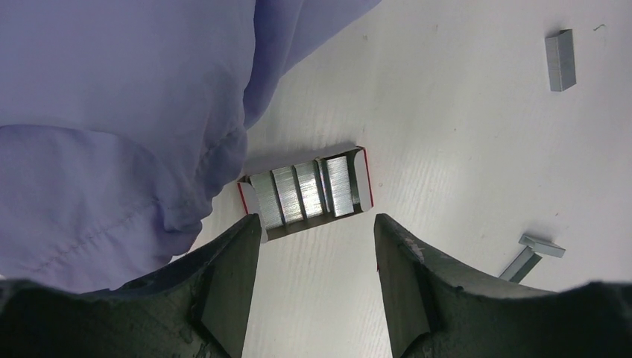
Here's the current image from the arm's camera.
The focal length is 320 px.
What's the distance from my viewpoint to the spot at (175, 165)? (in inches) 3.7 in
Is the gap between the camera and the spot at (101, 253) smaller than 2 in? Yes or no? No
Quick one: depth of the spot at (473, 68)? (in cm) 19.6 cm
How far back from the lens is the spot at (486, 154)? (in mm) 220 mm
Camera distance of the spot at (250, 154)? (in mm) 176 mm
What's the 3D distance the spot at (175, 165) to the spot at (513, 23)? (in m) 0.209 m
